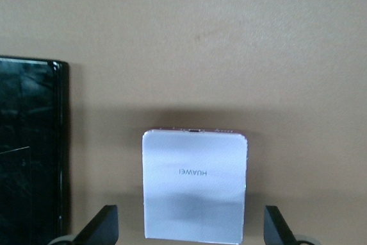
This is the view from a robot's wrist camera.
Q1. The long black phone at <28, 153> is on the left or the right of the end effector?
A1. Left

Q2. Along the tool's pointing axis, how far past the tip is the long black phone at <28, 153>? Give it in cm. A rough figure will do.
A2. Roughly 2cm

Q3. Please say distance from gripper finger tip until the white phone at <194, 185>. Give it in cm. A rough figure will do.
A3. Roughly 2cm

